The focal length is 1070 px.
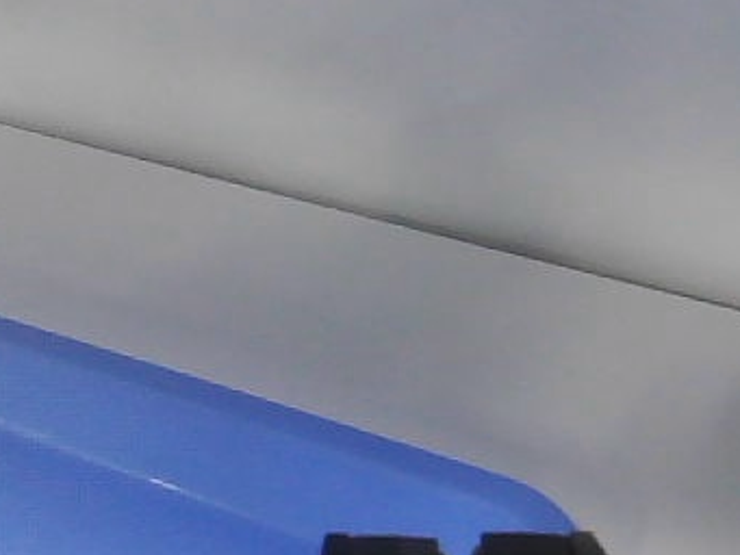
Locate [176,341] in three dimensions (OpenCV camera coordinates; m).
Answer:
(-0.076, 0.026, 0.432)

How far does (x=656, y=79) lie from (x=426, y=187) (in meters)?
0.125

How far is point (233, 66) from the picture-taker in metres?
0.531

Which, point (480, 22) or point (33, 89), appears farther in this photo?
point (33, 89)

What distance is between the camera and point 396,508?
314 millimetres

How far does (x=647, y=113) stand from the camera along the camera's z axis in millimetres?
428

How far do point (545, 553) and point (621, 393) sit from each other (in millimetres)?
287

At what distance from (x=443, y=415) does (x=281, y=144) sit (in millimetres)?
204

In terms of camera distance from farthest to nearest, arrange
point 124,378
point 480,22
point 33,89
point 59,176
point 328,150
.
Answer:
point 33,89 → point 59,176 → point 328,150 → point 480,22 → point 124,378

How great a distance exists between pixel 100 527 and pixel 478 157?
0.767 ft

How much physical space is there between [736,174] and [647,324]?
69 mm

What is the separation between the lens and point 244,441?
33.7 cm

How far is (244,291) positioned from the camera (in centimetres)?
46.4

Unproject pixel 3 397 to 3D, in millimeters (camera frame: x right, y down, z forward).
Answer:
(-126, 42, 383)

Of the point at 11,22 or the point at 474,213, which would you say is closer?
the point at 474,213

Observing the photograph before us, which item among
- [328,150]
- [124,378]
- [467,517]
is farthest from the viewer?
[328,150]

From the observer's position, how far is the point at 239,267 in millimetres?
483

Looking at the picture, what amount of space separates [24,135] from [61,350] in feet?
0.912

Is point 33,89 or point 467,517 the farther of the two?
point 33,89

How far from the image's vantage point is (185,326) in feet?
1.448

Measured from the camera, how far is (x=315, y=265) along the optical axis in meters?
0.482

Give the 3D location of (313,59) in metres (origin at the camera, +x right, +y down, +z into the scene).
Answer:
(-0.026, -0.100, 0.505)

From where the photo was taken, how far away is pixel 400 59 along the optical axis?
479 millimetres
